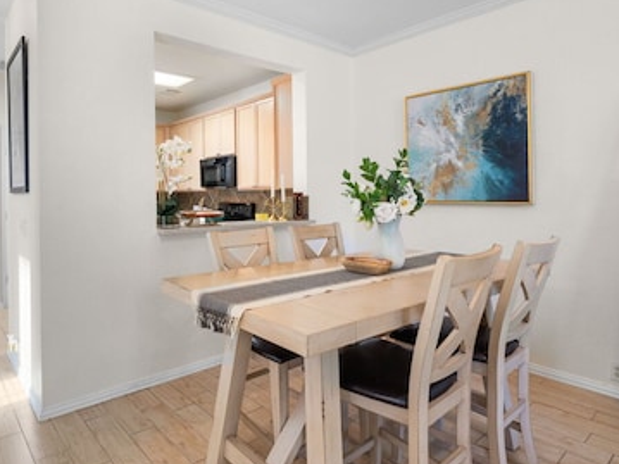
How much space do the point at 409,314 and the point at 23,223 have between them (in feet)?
7.66

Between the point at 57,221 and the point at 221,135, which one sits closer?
the point at 57,221

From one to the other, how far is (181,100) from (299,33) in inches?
108

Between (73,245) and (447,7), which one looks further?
(447,7)

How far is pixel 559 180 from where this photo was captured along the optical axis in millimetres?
2800

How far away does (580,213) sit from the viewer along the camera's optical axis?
2759mm

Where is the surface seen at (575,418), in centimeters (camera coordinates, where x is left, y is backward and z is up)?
(-133, -249, -94)

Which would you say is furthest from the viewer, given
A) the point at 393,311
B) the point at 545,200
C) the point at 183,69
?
the point at 183,69

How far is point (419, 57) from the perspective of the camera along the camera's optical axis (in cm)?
328

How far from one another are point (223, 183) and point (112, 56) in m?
2.67

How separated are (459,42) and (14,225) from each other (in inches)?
139

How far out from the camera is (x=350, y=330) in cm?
119

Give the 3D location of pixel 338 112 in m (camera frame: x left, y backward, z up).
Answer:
(-0.22, -3.63, 1.11)

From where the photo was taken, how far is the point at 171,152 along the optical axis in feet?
8.36

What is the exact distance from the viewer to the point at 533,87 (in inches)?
111

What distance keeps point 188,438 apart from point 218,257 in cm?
89

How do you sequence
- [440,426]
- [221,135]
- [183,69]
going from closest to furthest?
[440,426] < [183,69] < [221,135]

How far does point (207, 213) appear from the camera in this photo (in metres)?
2.91

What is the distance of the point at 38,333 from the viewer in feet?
6.45

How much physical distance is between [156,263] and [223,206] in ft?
9.76

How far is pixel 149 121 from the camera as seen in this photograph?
229 centimetres

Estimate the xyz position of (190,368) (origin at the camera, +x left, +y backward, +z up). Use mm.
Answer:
(835, -2657, -901)

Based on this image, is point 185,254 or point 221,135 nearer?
point 185,254
